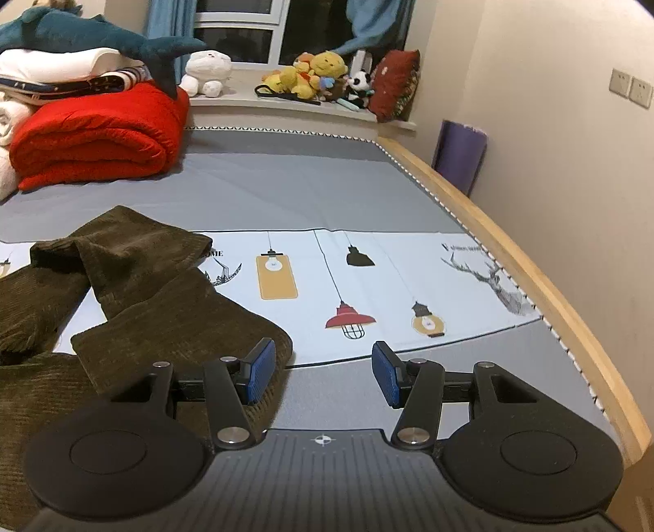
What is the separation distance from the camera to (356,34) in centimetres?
132.2

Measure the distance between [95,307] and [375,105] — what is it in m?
1.388

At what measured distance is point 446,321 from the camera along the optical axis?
1.577 ft

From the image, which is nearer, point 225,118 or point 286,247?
point 286,247

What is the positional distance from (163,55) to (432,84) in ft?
3.708

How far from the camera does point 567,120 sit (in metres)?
0.735

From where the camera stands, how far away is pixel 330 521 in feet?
0.116

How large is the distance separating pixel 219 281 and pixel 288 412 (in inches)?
9.58

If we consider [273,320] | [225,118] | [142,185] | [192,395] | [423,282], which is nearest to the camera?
[192,395]

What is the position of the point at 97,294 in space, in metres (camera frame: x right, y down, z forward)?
(-0.340, 0.030, 0.346)

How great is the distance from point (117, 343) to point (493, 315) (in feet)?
2.014

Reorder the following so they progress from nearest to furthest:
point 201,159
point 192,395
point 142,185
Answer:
point 192,395, point 142,185, point 201,159

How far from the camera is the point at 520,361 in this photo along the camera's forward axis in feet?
1.416

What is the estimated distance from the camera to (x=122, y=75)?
1.940ft

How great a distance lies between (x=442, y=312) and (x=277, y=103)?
1112 millimetres

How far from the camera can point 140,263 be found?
411mm

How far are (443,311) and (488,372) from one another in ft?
1.466

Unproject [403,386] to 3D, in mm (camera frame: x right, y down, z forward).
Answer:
(22, 34, 86)

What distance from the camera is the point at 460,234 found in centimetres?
74.5

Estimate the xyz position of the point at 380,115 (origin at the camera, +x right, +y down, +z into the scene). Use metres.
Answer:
(0.228, -0.736, 1.269)

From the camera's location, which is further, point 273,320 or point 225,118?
point 225,118

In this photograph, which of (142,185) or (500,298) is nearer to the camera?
(500,298)

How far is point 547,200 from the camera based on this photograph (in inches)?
35.28
